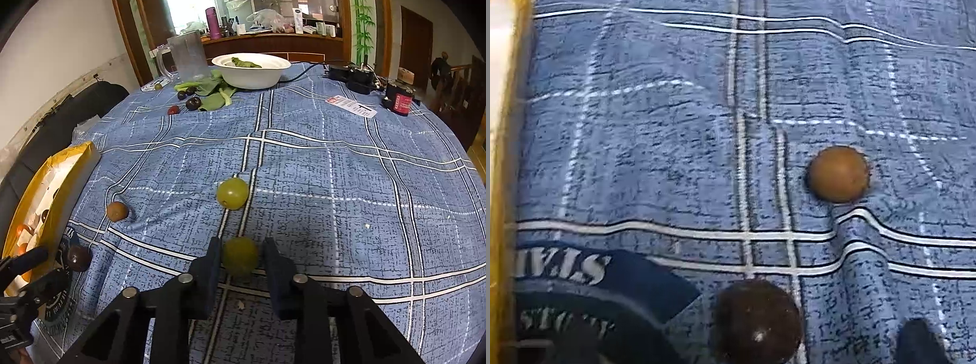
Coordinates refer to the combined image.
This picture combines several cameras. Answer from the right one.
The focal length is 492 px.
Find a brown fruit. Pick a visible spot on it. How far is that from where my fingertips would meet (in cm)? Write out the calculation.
Where the fingertips would meet: at (746, 322), depth ≈ 13.1 cm
Brown fruit: at (838, 174), depth ≈ 17.6 cm
Ahead = object depth - fingertip depth = 17.6 - 13.1 = 4.5 cm
Right of the fingertips ≈ 3.3 cm
Down from the fingertips ≈ -4.2 cm
Distance = √(ahead² + right² + down²) = √(4.5² + 3.3² + (-4.2)²) = 7.0 cm
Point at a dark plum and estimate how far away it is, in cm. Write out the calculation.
Pixel: (756, 325)
Edges: (713, 331), (803, 322)
Size in the image = √((803 - 713)² + (331 - 322)²) = 90 px
True size ≈ 2.7 cm
Distance from the camera = focal length × true size / size in the image = 492 × 2.7 / 90 = 14.8 cm
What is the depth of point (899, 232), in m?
0.184
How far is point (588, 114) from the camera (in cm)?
20.3
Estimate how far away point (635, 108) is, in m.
0.205
